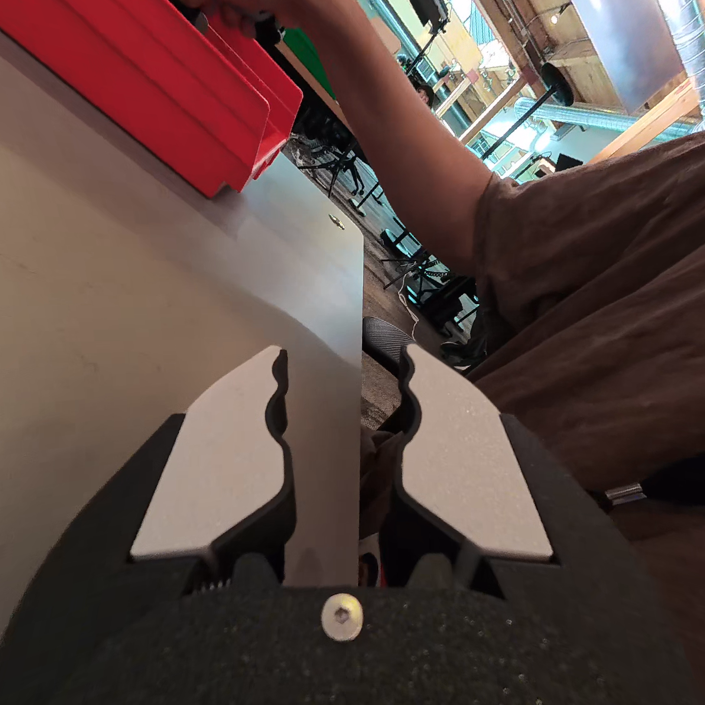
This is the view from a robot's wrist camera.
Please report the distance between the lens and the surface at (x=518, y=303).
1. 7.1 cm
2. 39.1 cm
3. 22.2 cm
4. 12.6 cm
2. 39.1 cm
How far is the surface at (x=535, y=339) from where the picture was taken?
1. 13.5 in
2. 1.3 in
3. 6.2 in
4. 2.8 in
1. 13.5 in
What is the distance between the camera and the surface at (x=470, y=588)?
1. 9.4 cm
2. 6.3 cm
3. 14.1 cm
2. 6.3 cm
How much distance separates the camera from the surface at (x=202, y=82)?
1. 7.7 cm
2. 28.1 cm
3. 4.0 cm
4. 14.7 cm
2. 28.1 cm
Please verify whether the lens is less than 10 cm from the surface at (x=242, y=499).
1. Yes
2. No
1. Yes
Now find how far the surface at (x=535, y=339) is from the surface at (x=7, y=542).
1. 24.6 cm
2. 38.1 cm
2. 38.1 cm
